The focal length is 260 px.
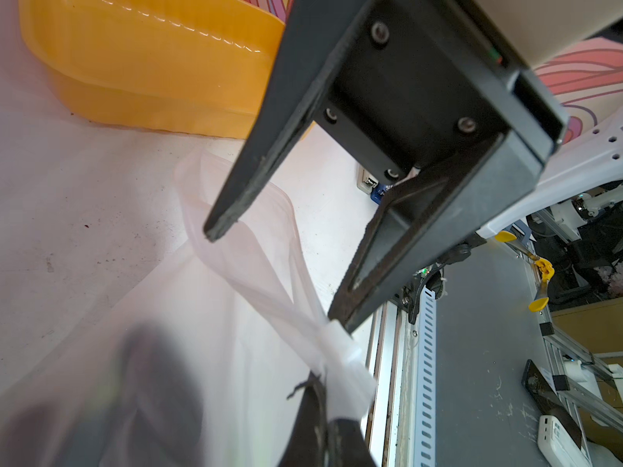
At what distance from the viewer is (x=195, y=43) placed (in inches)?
17.39

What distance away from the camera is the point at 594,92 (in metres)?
0.463

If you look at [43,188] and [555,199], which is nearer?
[43,188]

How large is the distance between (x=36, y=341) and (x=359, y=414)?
10.74 inches

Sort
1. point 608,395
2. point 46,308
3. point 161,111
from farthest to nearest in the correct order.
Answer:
1. point 608,395
2. point 161,111
3. point 46,308

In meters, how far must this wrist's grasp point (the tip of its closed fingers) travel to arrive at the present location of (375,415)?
0.299

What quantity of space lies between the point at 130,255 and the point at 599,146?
0.532 meters

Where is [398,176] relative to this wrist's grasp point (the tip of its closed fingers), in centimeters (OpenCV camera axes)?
(3.9, -7.6, 3.2)

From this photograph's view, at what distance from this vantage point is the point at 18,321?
0.716 ft

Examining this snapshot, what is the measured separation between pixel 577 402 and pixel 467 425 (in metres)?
0.390

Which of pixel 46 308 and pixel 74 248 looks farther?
pixel 74 248

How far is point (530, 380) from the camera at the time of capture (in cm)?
50.4

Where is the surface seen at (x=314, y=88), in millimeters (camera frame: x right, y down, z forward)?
(1, -40, 77)

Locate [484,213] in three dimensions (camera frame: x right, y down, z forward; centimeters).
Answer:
(5.8, -0.6, 8.5)

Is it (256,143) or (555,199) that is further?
(555,199)

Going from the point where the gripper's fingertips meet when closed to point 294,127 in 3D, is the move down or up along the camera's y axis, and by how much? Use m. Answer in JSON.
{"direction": "up", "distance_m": 0.082}

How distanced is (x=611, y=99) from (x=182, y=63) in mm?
769

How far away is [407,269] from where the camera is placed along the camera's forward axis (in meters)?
0.090

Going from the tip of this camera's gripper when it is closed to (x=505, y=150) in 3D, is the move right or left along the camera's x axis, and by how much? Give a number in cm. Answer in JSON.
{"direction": "right", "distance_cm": 5.8}

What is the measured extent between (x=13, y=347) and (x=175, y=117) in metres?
0.254

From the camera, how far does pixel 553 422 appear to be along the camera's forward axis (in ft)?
1.516

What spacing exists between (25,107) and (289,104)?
0.368 m

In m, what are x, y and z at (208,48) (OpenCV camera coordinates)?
(-0.177, -0.299, 0.453)

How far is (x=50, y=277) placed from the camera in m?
0.238

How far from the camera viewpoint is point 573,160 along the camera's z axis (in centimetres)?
30.1

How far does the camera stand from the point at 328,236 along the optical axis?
1.372 feet

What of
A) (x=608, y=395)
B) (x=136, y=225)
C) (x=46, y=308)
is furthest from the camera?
(x=608, y=395)
